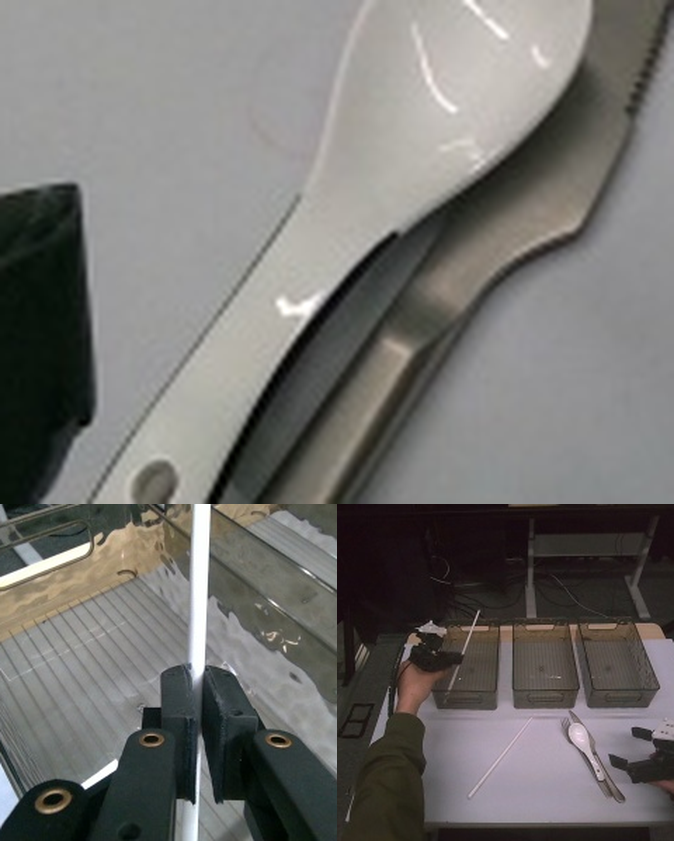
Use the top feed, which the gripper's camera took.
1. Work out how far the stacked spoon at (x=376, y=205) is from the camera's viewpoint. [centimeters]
16 cm
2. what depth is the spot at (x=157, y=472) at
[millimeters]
144 mm
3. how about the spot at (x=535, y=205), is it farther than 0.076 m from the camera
yes
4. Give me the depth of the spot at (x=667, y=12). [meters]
0.19 m
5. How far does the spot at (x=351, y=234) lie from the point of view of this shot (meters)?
0.16 m
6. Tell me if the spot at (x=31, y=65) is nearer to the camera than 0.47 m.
yes
